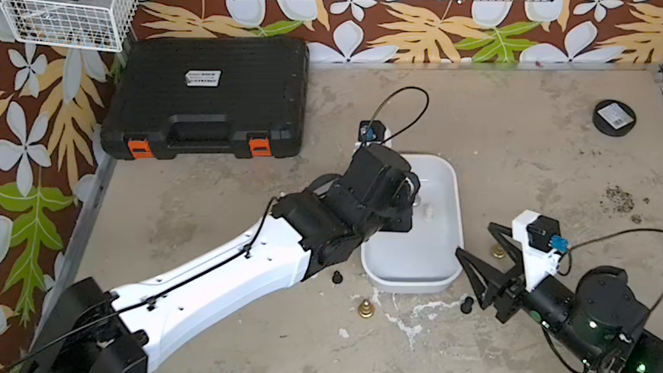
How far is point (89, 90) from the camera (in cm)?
108.4
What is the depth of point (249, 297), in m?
0.52
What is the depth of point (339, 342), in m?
0.86
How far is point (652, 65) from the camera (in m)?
1.28
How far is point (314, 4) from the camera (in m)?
1.15
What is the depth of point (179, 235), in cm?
97.9
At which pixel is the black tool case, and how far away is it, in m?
(166, 97), 1.107 m
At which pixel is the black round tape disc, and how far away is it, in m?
(613, 117), 1.127 m
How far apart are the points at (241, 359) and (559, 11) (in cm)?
89.1
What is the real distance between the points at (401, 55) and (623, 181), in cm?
52.7
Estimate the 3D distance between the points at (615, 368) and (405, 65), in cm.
79.4
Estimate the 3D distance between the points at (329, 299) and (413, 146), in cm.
34.0
